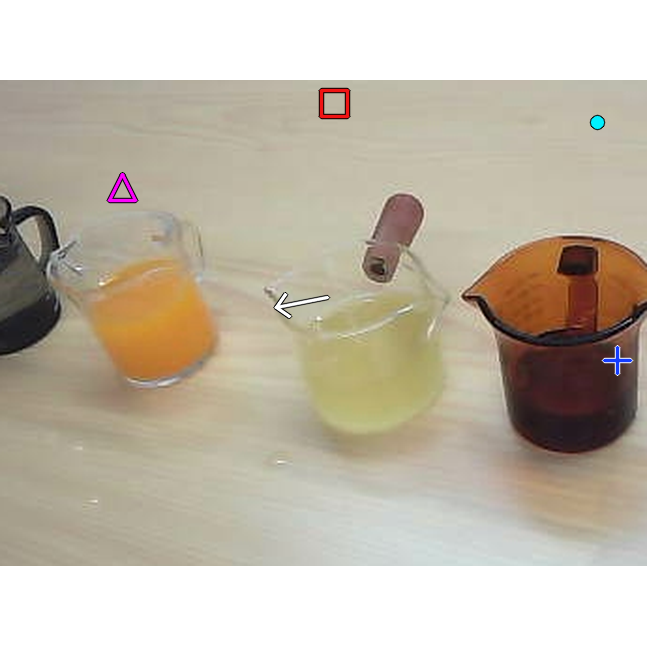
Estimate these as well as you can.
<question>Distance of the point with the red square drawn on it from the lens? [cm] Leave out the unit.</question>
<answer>57.4</answer>
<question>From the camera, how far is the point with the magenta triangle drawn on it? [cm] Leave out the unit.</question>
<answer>55.6</answer>
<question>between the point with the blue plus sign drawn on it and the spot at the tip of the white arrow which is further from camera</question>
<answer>spot at the tip of the white arrow</answer>
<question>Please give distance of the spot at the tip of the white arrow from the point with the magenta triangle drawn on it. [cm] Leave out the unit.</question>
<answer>19.8</answer>
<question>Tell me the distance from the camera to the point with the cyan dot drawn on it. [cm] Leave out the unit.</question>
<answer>47.9</answer>
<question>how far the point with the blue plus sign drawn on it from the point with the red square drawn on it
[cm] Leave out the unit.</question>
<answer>34.3</answer>
